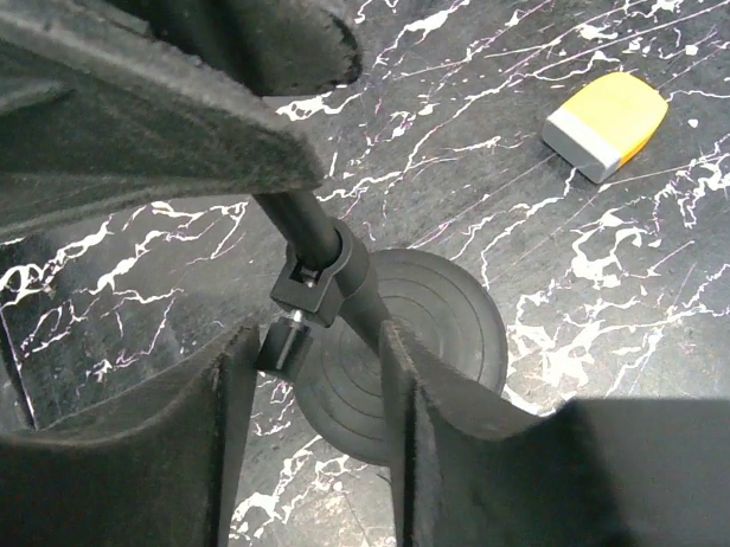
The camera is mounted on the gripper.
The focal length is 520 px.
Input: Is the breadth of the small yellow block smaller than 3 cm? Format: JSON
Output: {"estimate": false}
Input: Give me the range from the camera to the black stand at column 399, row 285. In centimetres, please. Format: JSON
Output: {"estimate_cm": 28.5}
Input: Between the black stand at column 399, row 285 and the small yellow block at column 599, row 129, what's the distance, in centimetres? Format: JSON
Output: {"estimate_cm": 13.2}
